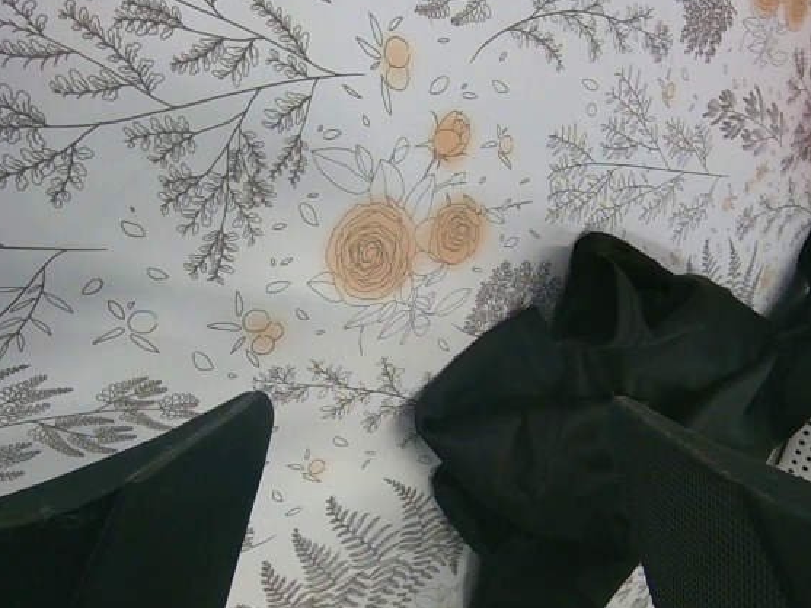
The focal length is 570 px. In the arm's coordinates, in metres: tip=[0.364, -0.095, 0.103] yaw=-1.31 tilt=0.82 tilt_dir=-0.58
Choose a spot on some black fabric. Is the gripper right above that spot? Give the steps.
Black fabric: pixel (511, 416)
Going straight down, the gripper lands at: (294, 322)
Gap right in the picture ≈ 0.097 m
Gap up in the picture ≈ -0.063 m
Picture right, in the arm's axes = (cos(yaw), sin(yaw)) = (cos(-1.31), sin(-1.31)) = (0.258, -0.966)
Picture up, in the arm's axes = (-sin(yaw), cos(yaw)) = (0.966, 0.258)
Move = gap right × picture right + gap up × picture up = 0.097 × (0.258, -0.966) + (-0.063) × (0.966, 0.258) = (-0.036, -0.110) m
Goal = tip + move = (0.364, -0.095) + (-0.036, -0.110) = (0.328, -0.205) m
Length of the move = √((-0.036)² + (-0.110)²) = 0.116 m
Lined up (within 0.02 m)? 0.116 ≥ 0.02, so no
